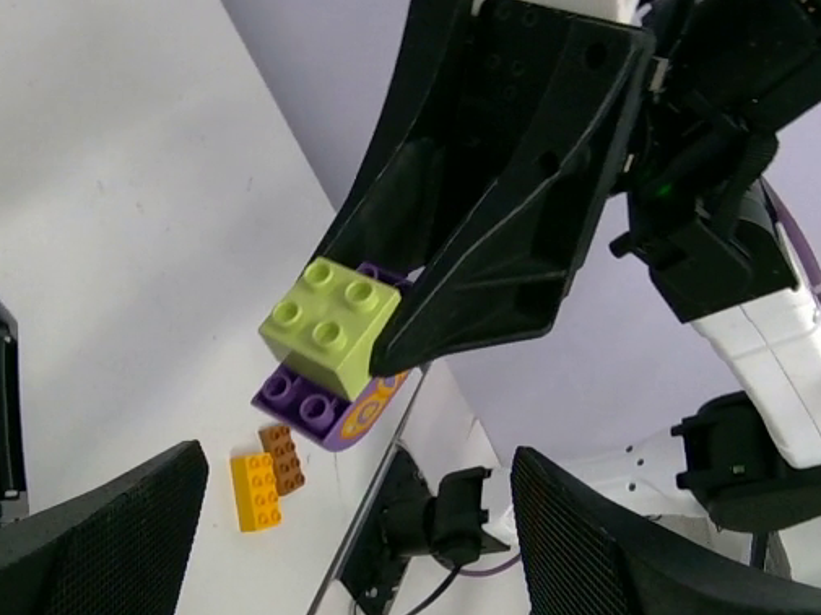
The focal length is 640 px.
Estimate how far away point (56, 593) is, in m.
0.09
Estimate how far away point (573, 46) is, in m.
0.18
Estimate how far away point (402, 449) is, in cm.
76.3
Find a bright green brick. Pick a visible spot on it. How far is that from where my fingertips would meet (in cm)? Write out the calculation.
Where the fingertips would meet: at (354, 454), depth: about 14.9 cm
Bright green brick: at (322, 329), depth: about 18.0 cm
Forward = object depth - fingertip depth = 18.0 - 14.9 = 3.1 cm
Right of the fingertips: about -1.0 cm
Down from the fingertips: about -3.1 cm
Distance = sqrt(forward^2 + right^2 + down^2) = sqrt(3.1^2 + (-1.0)^2 + (-3.1)^2) = 4.5 cm
